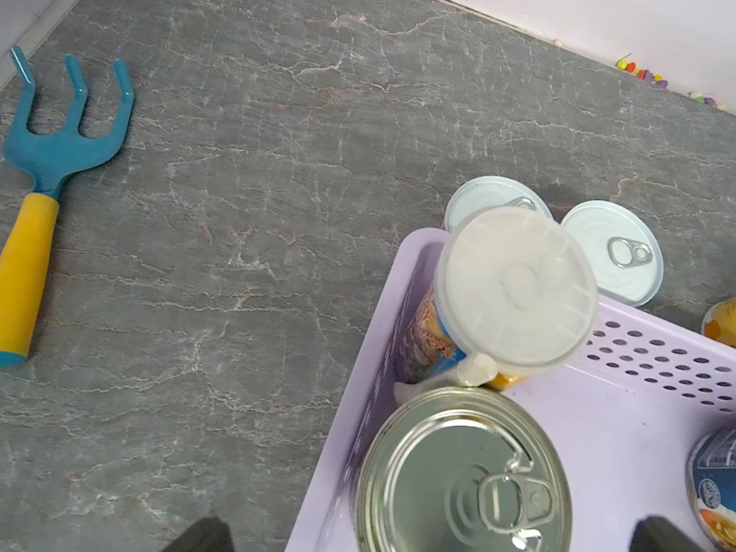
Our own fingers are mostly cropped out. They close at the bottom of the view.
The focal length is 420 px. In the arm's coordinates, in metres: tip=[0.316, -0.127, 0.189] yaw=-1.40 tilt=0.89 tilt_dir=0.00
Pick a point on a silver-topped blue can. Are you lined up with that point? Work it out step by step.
Silver-topped blue can: at (464, 514)
Spot straight below the gripper: (391, 522)
Gap right in the image ≈ 0.026 m
Gap up in the image ≈ 0.002 m
Image right, in the arm's axes = (cos(yaw), sin(yaw)) = (cos(-1.40), sin(-1.40)) = (0.170, -0.985)
Image up, in the arm's axes = (-sin(yaw), cos(yaw)) = (0.985, 0.170)
Move = gap right · image right + gap up · image up = 0.026 · (0.170, -0.985) + 0.002 · (0.985, 0.170) = (0.006, -0.025) m
Target = tip + move = (0.316, -0.127) + (0.006, -0.025) = (0.322, -0.152) m
Distance to move = √(0.006² + (-0.025)²) = 0.026 m
Lined up (within 0.02 m)? 0.026 ≥ 0.02, so no
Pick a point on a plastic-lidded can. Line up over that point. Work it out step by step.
Plastic-lidded can: at (516, 295)
Spot straight below the gripper: (391, 522)
Gap right in the image ≈ 0.042 m
Gap up in the image ≈ 0.073 m
Image right, in the arm's axes = (cos(yaw), sin(yaw)) = (cos(-1.40), sin(-1.40)) = (0.170, -0.985)
Image up, in the arm's axes = (-sin(yaw), cos(yaw)) = (0.985, 0.170)
Move = gap right · image right + gap up · image up = 0.042 · (0.170, -0.985) + 0.073 · (0.985, 0.170) = (0.079, -0.029) m
Target = tip + move = (0.316, -0.127) + (0.079, -0.029) = (0.395, -0.156) m
Distance to move = √(0.079² + (-0.029)²) = 0.084 m
Lined up before the move (within 0.02 m)? 0.084 ≥ 0.02, so no
